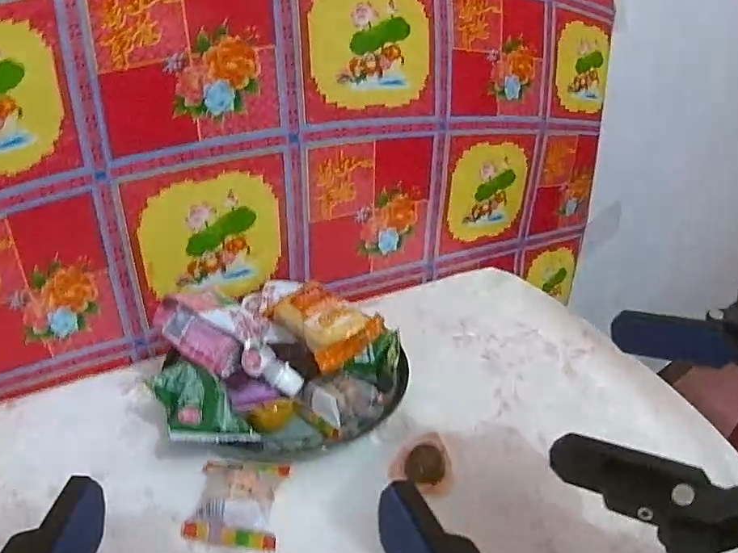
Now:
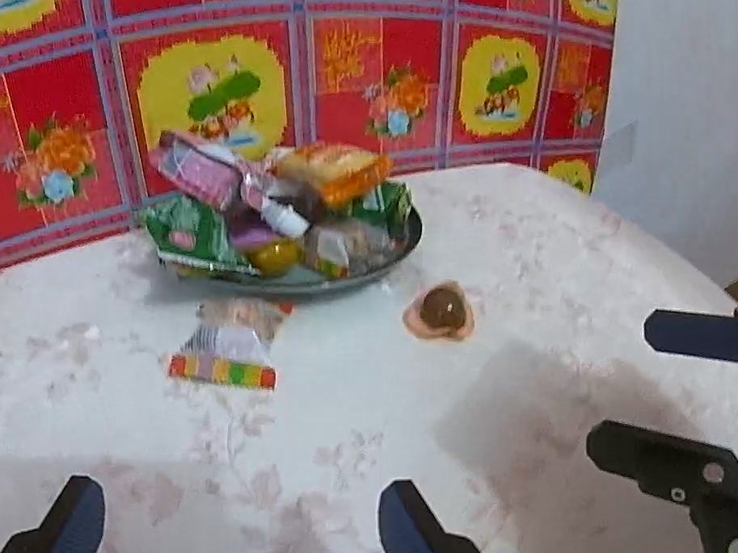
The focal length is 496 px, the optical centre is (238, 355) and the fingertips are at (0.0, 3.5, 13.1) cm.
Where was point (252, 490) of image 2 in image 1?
out of view
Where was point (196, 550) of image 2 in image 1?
out of view
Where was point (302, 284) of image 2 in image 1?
[299, 439]
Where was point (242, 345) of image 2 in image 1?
[246, 516]
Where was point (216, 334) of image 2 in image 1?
[223, 506]
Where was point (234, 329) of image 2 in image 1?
[239, 501]
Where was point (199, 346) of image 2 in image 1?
[208, 515]
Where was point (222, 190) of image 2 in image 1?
[224, 356]
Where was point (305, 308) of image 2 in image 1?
[301, 469]
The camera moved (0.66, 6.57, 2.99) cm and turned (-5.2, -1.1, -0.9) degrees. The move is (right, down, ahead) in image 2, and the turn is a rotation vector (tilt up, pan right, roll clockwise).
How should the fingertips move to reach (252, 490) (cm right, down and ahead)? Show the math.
Same point in image 1: out of view, so can't triangulate
Depth: about 18.9 cm
Right of the camera: about 0.6 cm
Down from the camera: about 5.3 cm
From the fingertips = (right, down, depth) - fingertips = (0.6, 5.3, 18.9) - (0.0, 3.5, 13.1) = (0.6, 1.8, 5.8) cm
Between the fingers? no
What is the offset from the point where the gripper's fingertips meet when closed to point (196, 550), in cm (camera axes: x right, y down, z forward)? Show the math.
Same point in image 1: out of view, so can't triangulate
Depth: about 17.1 cm
Right of the camera: about -1.5 cm
Down from the camera: about 7.1 cm
From the fingertips = (right, down, depth) - fingertips = (-1.5, 7.1, 17.1) - (0.0, 3.5, 13.1) = (-1.5, 3.6, 4.0) cm
Between the fingers? no
